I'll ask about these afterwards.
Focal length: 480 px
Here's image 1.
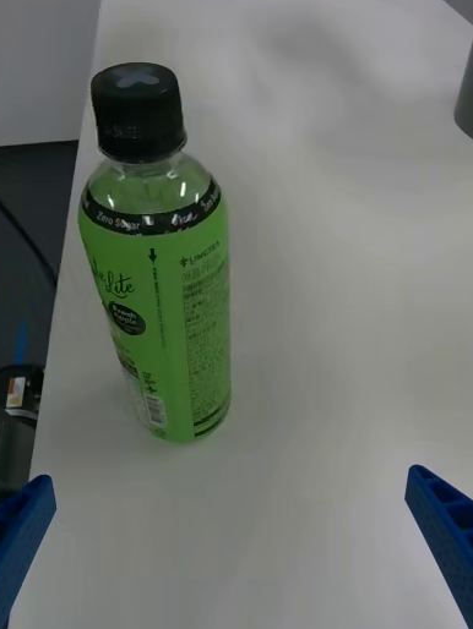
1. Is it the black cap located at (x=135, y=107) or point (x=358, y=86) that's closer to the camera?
Going with the black cap located at (x=135, y=107).
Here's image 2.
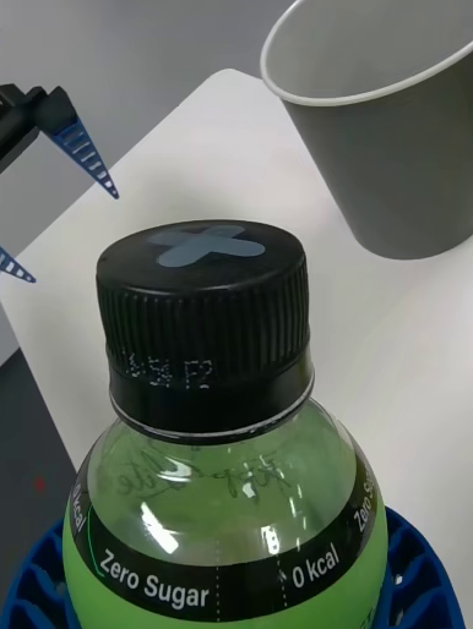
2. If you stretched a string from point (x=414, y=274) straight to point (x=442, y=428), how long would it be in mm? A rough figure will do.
Estimated: 176 millimetres.
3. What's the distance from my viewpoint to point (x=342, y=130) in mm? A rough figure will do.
Around 393 millimetres.
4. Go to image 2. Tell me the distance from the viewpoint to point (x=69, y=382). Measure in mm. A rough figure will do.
That's 671 millimetres.
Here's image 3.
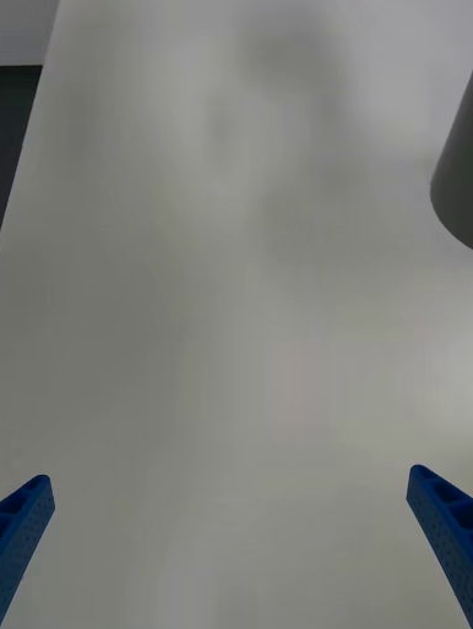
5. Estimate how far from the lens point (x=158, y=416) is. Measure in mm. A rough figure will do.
Close to 382 millimetres.
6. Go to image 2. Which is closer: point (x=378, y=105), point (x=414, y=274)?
Looks like point (x=378, y=105).
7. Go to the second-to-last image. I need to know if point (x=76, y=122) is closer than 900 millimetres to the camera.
Yes.
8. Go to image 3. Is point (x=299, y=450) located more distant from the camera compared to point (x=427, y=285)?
No.
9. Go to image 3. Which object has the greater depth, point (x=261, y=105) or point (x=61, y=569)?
That's point (x=261, y=105).
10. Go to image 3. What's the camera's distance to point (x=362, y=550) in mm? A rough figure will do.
It's 336 millimetres away.
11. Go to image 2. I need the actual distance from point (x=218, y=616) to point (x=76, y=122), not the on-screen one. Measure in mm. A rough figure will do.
Around 440 millimetres, point to point.
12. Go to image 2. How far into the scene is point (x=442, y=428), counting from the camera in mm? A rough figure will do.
The camera is 430 millimetres from point (x=442, y=428).
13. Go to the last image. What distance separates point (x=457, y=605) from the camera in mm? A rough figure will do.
318 millimetres.
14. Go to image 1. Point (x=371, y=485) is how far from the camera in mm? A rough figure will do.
The camera is 280 millimetres from point (x=371, y=485).
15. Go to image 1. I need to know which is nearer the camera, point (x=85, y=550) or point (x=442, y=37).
Point (x=85, y=550) is in front.
